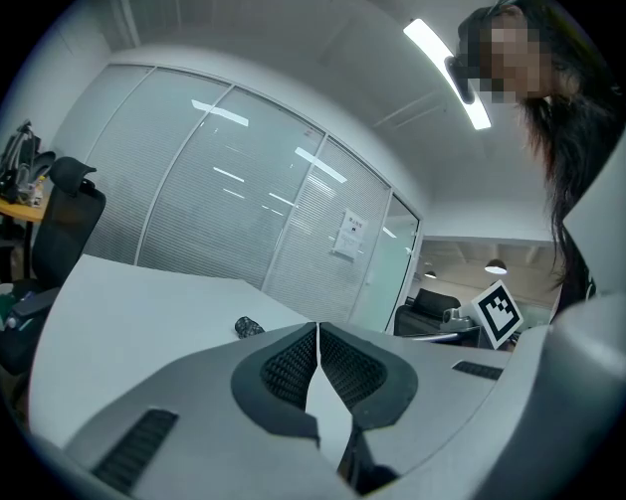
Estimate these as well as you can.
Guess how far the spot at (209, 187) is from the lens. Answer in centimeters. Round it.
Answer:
~96 cm
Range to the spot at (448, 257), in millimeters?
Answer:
~3679 mm
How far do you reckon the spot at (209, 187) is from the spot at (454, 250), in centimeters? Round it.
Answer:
~491 cm
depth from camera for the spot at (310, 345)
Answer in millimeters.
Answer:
~91 mm
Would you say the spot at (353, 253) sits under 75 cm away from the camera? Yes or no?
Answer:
no
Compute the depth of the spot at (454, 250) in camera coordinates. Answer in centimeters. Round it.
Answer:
~302 cm
